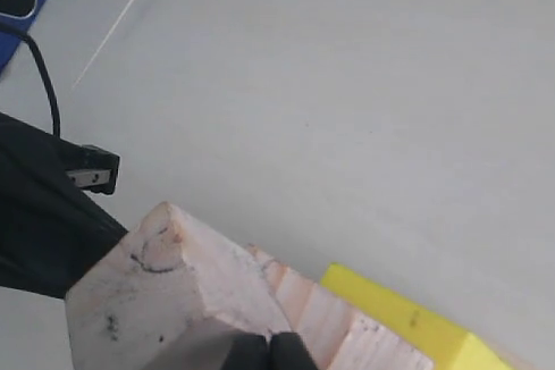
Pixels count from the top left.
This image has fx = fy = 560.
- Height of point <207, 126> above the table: 0.0 centimetres
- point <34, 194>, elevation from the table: 21.8 centimetres
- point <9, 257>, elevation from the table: 21.2 centimetres
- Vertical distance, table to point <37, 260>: 20.5 centimetres
